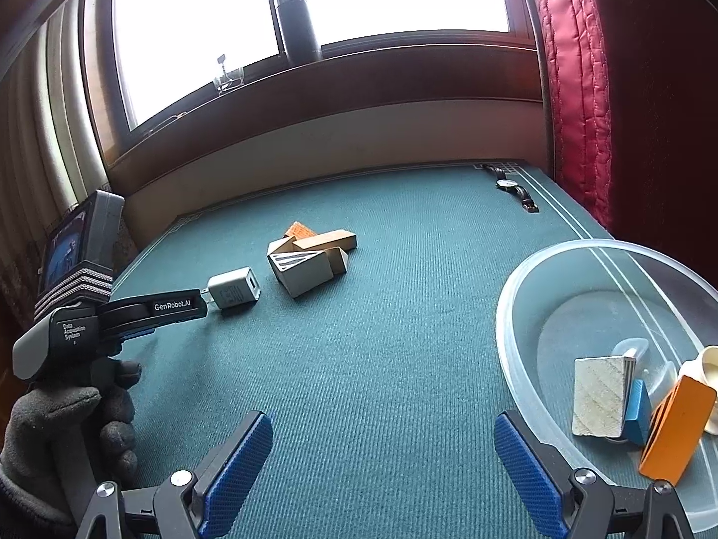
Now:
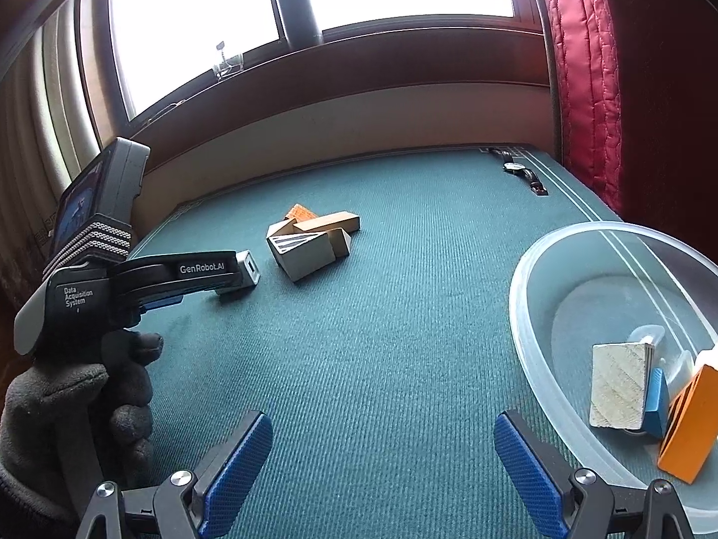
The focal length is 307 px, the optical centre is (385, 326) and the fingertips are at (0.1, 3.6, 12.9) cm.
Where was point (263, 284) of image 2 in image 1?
[264, 299]
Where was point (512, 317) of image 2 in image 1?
[498, 333]
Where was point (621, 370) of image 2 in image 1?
[601, 382]
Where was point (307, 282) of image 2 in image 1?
[306, 298]
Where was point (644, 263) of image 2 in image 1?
[631, 278]
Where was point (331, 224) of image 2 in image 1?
[329, 242]
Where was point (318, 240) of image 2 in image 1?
[317, 258]
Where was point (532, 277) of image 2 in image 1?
[519, 294]
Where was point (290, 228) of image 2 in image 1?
[289, 246]
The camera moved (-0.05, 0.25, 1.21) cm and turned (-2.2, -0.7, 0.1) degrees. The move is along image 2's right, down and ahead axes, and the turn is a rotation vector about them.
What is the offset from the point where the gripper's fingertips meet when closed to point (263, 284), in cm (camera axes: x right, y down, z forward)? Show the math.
Same point in image 1: (264, 299)
Lens distortion: small
Without the rotation = (264, 299) rotated by (2.2, 0.7, -0.1) degrees = (268, 287)
Disparity in x = 268 - 263 = 5 px, too small to triangulate
Depth by eye ~ 25.1 cm
Right of the camera ~ -10.6 cm
Down from the camera ~ -3.7 cm
From the fingertips = (right, down, depth) - fingertips = (-10.6, -3.7, 25.1) - (0.1, 3.6, 12.9) = (-10.7, -7.3, 12.2) cm
Would the fingertips close on that exact spot? no
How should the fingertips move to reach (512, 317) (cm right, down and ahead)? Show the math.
Same point in image 1: (498, 333)
Lens distortion: too large to triangulate
Depth by eye ~ 14.1 cm
Right of the camera ~ 6.2 cm
Down from the camera ~ -0.4 cm
From the fingertips = (right, down, depth) - fingertips = (6.2, -0.4, 14.1) - (0.1, 3.6, 12.9) = (6.1, -4.0, 1.2) cm
Would the fingertips close on that exact spot? no
